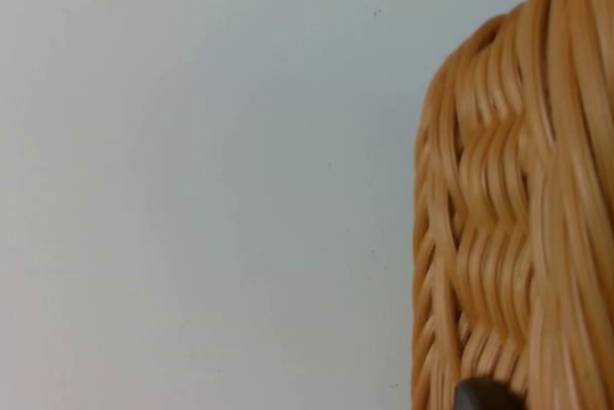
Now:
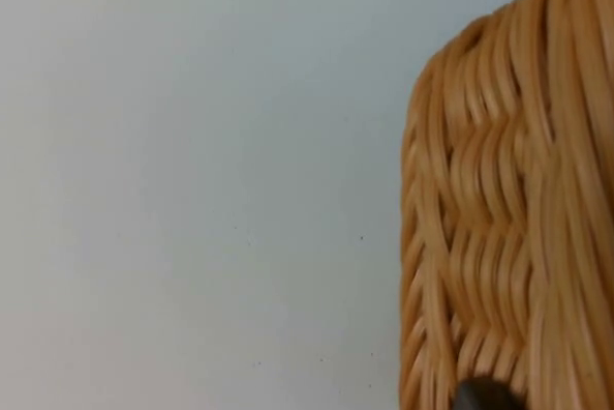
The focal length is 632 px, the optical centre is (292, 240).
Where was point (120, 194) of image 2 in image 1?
[269, 217]
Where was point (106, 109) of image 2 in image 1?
[259, 139]
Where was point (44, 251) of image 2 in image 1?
[204, 269]
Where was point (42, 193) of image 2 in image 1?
[203, 216]
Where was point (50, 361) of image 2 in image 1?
[207, 371]
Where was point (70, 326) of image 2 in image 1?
[225, 339]
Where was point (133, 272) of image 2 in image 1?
[281, 291]
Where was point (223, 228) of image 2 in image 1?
[363, 250]
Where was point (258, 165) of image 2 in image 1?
[397, 189]
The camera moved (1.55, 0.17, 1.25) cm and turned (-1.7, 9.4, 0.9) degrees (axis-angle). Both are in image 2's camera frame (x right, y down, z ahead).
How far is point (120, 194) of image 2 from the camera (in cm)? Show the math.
Match in image 1: (269, 217)
Lens distortion: small
With the camera's turn undone = (269, 217) rotated by (1.7, -9.4, -0.9) degrees = (163, 199)
Parallax in x = 163 − 120 = 43 px
Pixels from centre = 163 − 292 = -129 px
Depth = (focal length × move right − pixels from centre × move ahead) / parallax = (632 × 1.55 − (-129) × 1.25) / 43 = (979.6 − (-161.25)) / 43 = 1140.85 / 43 = 26.5 cm
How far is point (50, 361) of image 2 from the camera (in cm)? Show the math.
Match in image 1: (207, 371)
Lens distortion: small
With the camera's turn undone = (207, 371) rotated by (1.7, -9.4, -0.9) degrees = (101, 358)
Parallax in x = 101 − 50 = 51 px
Pixels from centre = 101 − 292 = -191 px
Depth = (focal length × move right − pixels from centre × move ahead) / parallax = (632 × 1.55 − (-191) × 1.25) / 51 = (979.6 − (-238.75)) / 51 = 1218.35 / 51 = 23.9 cm
